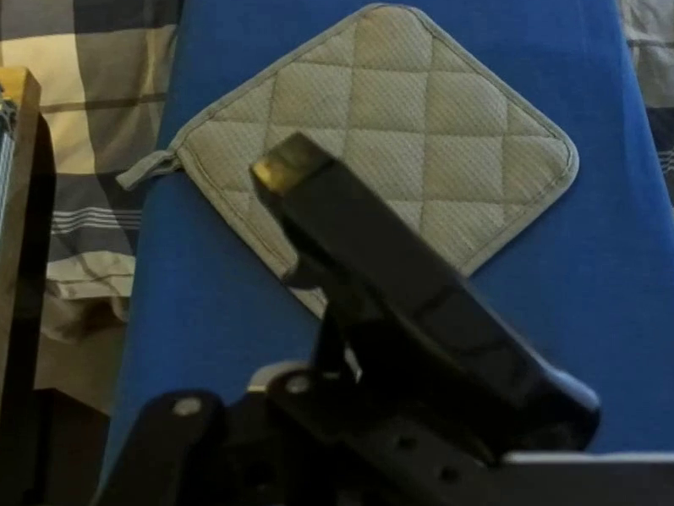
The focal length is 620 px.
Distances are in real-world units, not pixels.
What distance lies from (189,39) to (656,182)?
33.5cm

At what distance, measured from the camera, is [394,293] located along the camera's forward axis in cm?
11.6

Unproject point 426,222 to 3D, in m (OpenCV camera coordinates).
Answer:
(0.055, -0.018, 0.377)

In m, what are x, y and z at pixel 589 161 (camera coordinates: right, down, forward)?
(0.165, -0.060, 0.391)

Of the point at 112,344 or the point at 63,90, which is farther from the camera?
the point at 112,344

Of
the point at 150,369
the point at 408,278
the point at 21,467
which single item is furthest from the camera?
the point at 21,467

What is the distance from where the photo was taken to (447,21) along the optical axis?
0.443 metres

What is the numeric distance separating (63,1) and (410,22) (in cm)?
45.4

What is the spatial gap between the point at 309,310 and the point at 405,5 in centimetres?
24.0

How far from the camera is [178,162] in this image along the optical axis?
405 mm

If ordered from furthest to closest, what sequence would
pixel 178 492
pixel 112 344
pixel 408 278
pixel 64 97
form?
pixel 112 344 > pixel 64 97 > pixel 408 278 > pixel 178 492

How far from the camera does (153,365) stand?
1.169 feet

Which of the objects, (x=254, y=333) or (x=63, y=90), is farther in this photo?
(x=63, y=90)

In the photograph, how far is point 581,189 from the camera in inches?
15.07

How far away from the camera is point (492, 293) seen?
360mm

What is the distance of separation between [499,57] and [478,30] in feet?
0.091

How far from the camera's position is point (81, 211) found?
30.06 inches

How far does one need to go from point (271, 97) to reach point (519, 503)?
0.373m

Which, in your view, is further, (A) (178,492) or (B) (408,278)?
(B) (408,278)

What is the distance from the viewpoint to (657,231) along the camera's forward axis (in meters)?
0.367

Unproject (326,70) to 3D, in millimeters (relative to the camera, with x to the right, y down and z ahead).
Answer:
(-6, -124, 424)

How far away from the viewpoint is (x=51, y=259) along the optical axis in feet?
2.814

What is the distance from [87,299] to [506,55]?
2.858 feet
